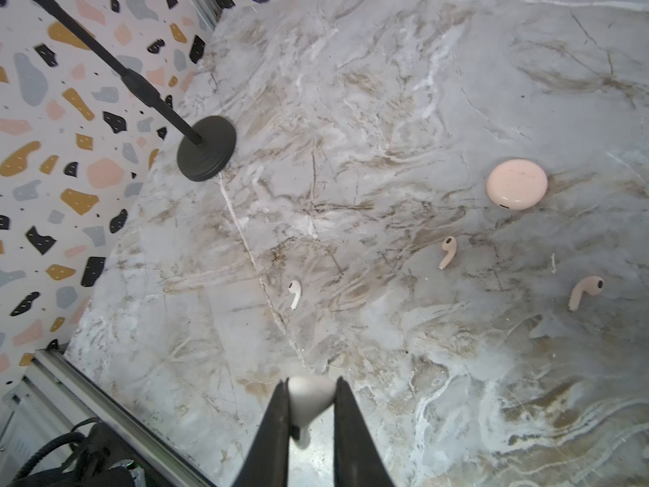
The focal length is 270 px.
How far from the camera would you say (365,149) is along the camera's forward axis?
0.365 metres

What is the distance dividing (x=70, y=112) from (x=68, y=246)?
0.219 meters

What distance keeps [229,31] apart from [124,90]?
9.32 inches

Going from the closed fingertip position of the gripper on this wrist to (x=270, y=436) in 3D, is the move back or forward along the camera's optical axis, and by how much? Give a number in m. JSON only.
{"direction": "back", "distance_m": 0.026}

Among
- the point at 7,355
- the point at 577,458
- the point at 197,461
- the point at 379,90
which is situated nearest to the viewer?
the point at 577,458

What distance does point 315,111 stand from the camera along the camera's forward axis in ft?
1.356

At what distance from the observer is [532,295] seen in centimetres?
26.1

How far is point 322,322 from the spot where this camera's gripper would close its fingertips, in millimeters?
223

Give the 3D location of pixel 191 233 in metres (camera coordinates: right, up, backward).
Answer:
(-0.212, 0.015, -0.422)

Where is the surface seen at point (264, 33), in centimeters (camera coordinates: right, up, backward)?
(-11.5, 37.5, -51.2)

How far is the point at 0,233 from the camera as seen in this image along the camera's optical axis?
39.4 cm

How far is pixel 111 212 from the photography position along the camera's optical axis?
1.711ft

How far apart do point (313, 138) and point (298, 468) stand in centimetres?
37.9

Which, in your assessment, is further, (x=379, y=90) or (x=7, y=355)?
(x=7, y=355)

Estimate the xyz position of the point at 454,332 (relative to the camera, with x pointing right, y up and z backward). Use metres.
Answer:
(0.125, -0.081, -0.272)

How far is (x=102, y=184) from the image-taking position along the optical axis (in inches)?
19.63

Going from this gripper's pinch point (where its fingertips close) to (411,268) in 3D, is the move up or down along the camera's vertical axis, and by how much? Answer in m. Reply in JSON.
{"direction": "up", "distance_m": 0.024}

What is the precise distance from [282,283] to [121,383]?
280 millimetres

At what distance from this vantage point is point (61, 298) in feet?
1.558

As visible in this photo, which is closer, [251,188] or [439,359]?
[439,359]

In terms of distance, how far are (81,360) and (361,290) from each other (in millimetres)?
460

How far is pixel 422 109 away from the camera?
0.356 meters

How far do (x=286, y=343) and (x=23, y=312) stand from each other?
0.472 m

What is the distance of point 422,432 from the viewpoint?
25.6 cm

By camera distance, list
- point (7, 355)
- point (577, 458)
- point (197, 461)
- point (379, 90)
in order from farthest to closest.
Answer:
1. point (7, 355)
2. point (379, 90)
3. point (197, 461)
4. point (577, 458)

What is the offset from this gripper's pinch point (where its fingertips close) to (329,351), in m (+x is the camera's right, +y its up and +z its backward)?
(0.010, -0.062, -0.208)

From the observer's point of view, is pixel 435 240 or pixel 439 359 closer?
pixel 439 359
